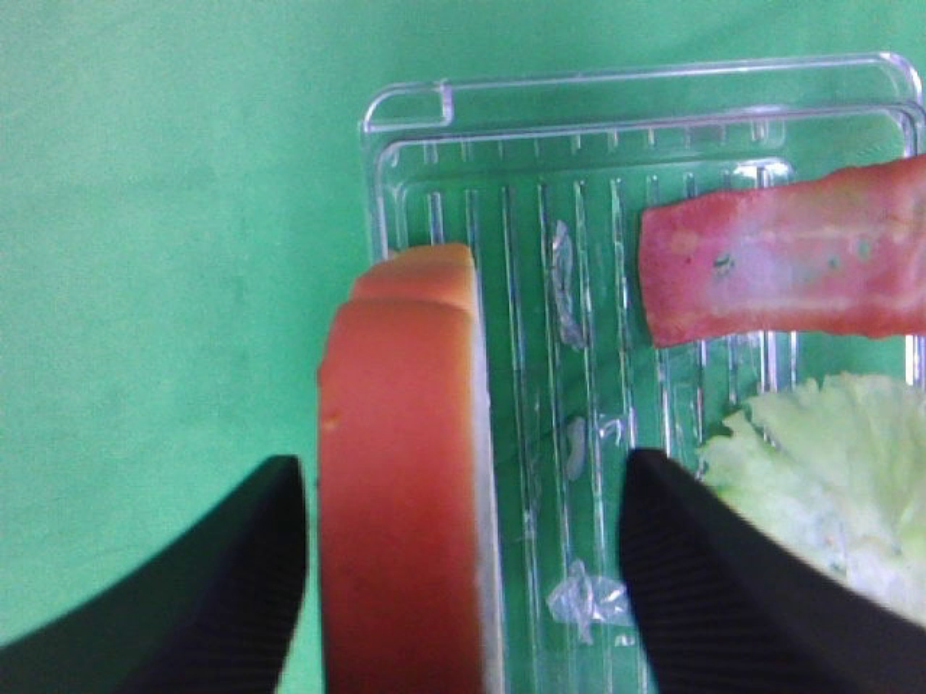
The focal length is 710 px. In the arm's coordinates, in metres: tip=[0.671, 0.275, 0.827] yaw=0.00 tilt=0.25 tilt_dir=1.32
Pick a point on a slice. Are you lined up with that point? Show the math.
Slice: pixel (825, 253)
Spot straight below the gripper: (459, 502)
Error right in the image: about 0.109 m
Error up in the image: about 0.041 m
Image right, in the arm's axes = (cos(yaw), sin(yaw)) = (cos(0.00), sin(0.00)) = (1.000, 0.000)
Image up, in the arm's axes = (-sin(yaw), cos(yaw)) = (0.000, 1.000)
Move = error right * image right + error up * image up = 0.109 * (1.000, 0.000) + 0.041 * (0.000, 1.000) = (0.109, 0.041) m
Target = tip + move = (0.671, 0.275) + (0.109, 0.041) = (0.780, 0.316) m
Distance to move = sqrt(0.109^2 + 0.041^2) = 0.116 m
Lined up (within 0.02 m)? 0.116 >= 0.02, so no
